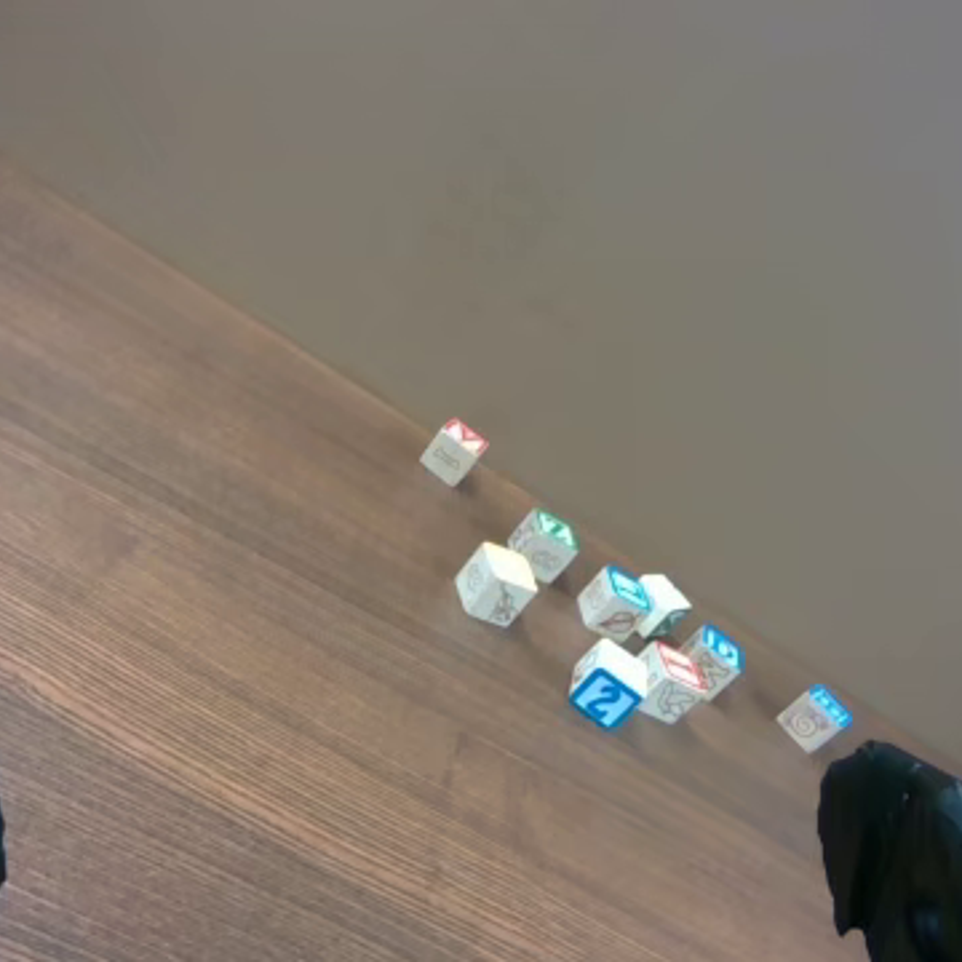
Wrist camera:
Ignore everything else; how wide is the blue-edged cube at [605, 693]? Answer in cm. 3.7 cm
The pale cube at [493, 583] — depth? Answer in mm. 465 mm
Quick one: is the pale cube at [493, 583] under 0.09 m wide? yes
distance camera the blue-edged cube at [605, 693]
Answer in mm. 452 mm
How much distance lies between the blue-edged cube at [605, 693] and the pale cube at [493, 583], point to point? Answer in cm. 8.1 cm
